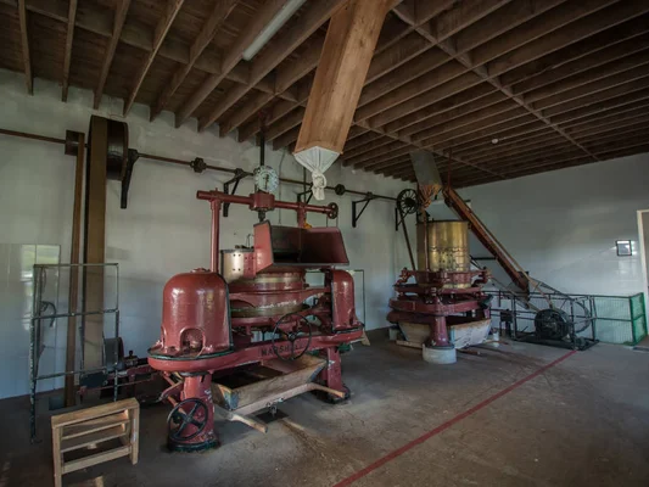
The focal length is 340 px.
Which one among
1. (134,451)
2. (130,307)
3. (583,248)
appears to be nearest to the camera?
(134,451)

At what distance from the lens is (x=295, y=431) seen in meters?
3.21

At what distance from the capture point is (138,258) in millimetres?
4915

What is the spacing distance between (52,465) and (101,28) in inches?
151

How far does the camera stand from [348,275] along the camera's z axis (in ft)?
13.0

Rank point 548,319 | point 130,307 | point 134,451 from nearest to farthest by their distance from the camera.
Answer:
point 134,451, point 130,307, point 548,319

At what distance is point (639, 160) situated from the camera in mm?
6793

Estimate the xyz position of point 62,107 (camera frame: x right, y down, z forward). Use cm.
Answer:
(-338, -176, 456)

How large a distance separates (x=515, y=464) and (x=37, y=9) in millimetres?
5398

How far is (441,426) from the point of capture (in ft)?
10.5

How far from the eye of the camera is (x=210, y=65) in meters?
3.99

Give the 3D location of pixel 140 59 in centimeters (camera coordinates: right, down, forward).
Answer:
(-215, -216, 409)

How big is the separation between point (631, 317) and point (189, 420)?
7248 millimetres

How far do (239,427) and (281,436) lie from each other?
0.49 meters

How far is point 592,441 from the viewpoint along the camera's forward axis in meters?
2.83

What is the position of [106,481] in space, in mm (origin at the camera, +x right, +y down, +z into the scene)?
(-1580, 1731, 2549)

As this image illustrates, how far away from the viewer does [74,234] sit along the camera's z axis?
168 inches

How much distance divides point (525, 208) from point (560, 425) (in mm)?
6478

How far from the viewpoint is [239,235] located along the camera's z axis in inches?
236

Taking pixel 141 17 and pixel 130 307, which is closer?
pixel 141 17

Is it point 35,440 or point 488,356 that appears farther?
point 488,356

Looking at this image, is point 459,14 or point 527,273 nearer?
point 459,14

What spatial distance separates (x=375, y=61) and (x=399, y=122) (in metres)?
1.83
